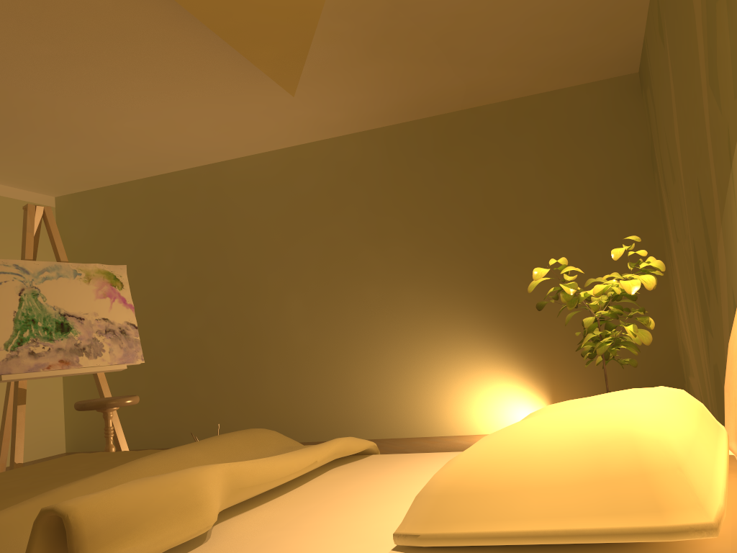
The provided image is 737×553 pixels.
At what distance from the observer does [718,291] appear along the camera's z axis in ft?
8.49

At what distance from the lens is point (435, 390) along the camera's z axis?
473 cm

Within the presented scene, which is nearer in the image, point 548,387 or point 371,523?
point 371,523

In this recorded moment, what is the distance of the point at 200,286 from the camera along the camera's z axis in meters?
5.49

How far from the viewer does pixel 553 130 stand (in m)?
4.57

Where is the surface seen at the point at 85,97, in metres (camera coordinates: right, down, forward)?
(-1.76, -1.11, 3.96)

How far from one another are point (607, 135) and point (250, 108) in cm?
248

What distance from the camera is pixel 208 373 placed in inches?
213

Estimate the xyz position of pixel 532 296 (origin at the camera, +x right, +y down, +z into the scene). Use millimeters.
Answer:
(1169, 141, 4538)

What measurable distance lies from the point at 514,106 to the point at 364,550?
164 inches

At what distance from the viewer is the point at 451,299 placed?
4.73m

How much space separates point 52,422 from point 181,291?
5.63 feet

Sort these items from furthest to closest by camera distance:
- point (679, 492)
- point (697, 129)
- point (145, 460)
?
1. point (697, 129)
2. point (145, 460)
3. point (679, 492)

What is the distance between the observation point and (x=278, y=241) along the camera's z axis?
17.2 ft

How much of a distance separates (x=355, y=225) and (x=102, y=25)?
2390 mm

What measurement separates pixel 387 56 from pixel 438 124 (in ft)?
3.79

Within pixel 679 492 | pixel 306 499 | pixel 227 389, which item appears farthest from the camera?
pixel 227 389

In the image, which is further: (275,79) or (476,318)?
(476,318)

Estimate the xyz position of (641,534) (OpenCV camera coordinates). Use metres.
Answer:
(0.35, 0.33, 0.83)

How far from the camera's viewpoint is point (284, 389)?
515 cm

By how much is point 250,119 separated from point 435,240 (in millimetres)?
1615

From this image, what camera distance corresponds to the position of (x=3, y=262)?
3861 mm

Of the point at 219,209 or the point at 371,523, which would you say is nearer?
the point at 371,523
